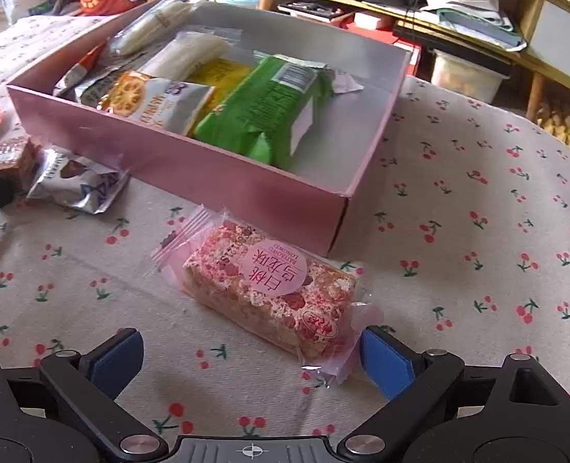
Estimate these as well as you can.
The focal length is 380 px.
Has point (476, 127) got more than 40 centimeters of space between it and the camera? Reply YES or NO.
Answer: NO
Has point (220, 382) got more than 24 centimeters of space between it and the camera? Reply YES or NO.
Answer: NO
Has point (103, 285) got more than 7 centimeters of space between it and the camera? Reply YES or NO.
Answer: YES
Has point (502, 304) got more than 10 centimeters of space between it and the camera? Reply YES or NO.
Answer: YES
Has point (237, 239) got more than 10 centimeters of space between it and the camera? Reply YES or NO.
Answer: YES
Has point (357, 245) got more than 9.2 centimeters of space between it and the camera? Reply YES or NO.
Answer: YES
